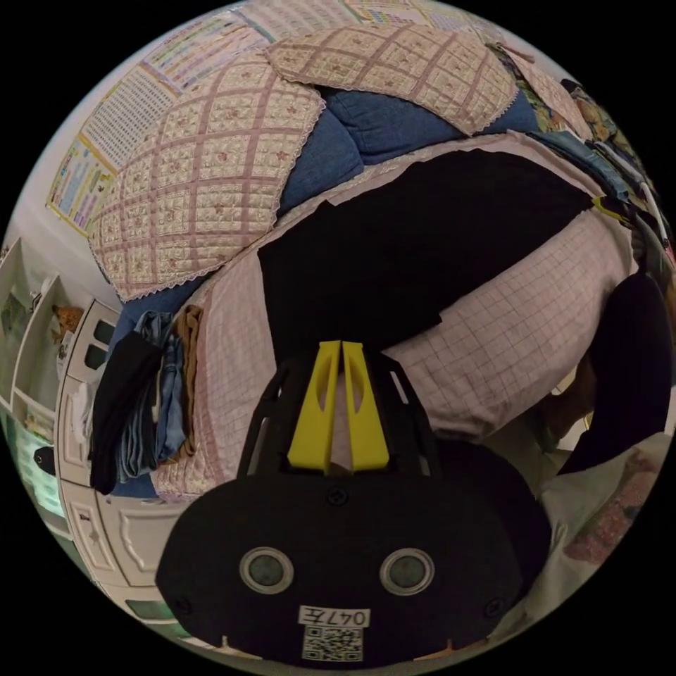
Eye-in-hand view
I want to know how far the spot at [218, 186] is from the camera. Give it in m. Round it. 0.50 m
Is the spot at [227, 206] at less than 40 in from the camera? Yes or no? yes
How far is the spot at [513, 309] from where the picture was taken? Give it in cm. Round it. 27 cm
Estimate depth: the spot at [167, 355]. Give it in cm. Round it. 55 cm
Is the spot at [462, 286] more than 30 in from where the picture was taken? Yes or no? no
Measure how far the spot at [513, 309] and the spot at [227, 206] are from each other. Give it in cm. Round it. 90 cm
